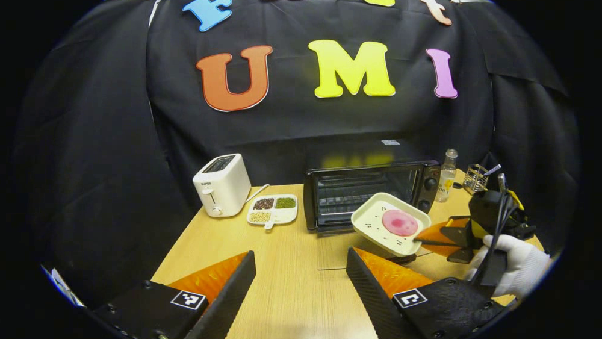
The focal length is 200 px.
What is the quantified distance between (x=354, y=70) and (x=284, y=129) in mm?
379

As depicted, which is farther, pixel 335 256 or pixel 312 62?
pixel 312 62

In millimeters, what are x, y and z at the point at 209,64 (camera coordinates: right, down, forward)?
(-349, -457, 573)

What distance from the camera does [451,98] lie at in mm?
631

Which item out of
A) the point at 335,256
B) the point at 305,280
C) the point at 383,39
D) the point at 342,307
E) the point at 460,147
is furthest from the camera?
the point at 460,147

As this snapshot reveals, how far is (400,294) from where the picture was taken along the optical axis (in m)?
0.065

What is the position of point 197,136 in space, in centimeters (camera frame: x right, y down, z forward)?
(-40.6, -15.0, 66.9)

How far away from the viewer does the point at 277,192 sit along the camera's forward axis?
2.191 feet

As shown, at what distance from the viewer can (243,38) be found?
55.1cm

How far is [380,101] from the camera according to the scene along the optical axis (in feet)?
2.184

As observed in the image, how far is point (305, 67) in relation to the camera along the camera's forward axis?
61.8 centimetres

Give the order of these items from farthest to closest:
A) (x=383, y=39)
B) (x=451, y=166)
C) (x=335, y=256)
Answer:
(x=383, y=39)
(x=451, y=166)
(x=335, y=256)

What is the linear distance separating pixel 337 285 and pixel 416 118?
75.8 cm

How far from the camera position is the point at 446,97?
634 millimetres

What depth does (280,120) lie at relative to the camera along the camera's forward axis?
691 millimetres

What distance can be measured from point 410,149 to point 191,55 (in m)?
0.859

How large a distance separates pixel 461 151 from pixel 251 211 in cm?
102.1

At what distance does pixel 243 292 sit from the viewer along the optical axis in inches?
4.05

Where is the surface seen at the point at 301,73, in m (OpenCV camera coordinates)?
(0.001, -0.401, 0.628)

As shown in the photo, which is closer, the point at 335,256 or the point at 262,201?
the point at 335,256

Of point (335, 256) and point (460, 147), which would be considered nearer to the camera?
point (335, 256)

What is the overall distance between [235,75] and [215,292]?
0.742m

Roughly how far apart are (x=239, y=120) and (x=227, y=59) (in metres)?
0.285
